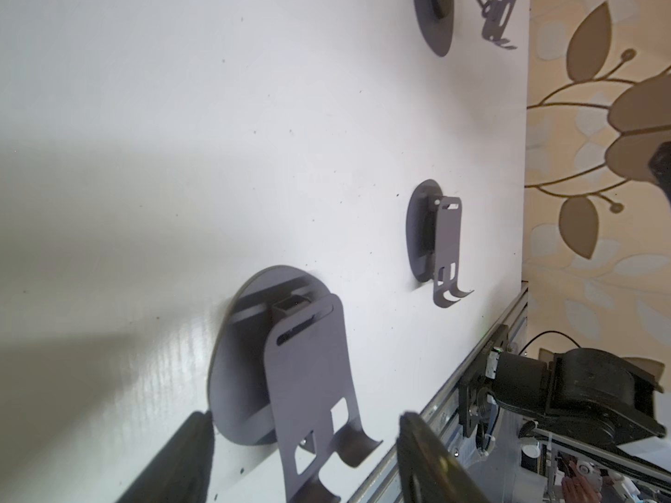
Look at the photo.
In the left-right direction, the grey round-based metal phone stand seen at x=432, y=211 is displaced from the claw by 0.108 metres right.
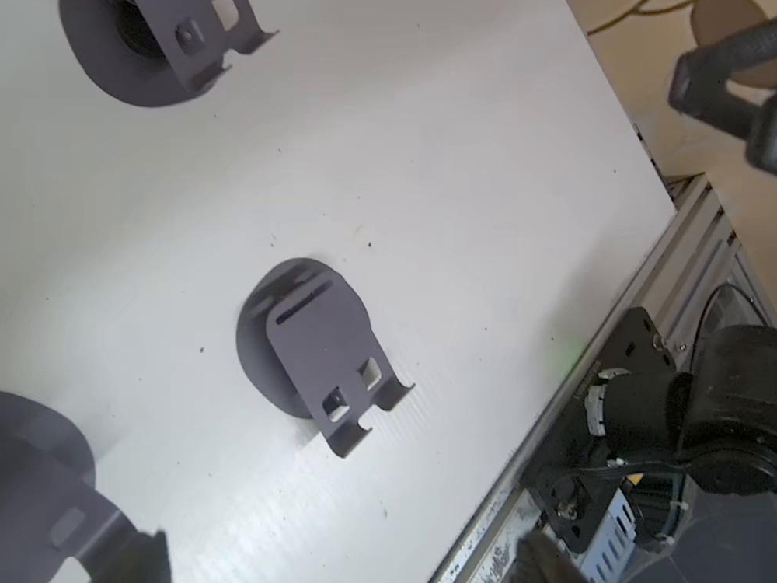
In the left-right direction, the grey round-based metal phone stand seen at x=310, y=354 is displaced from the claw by 0.018 metres left.
